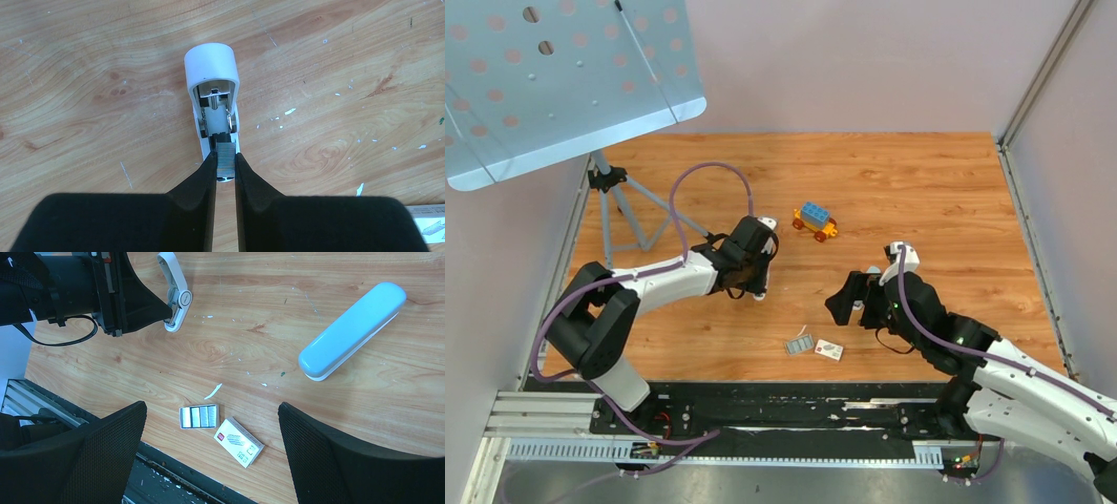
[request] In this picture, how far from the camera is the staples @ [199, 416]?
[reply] 302mm
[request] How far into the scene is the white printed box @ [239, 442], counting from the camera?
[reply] 264mm
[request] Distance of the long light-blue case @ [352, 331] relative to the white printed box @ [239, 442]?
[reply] 164mm
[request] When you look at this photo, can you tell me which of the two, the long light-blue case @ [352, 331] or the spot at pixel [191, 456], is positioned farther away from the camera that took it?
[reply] The spot at pixel [191, 456]
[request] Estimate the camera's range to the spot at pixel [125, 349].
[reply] 401mm
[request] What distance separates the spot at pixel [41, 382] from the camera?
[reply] 535mm
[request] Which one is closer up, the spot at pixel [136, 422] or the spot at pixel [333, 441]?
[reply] The spot at pixel [333, 441]
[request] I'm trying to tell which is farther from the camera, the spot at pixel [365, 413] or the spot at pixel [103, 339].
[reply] The spot at pixel [103, 339]
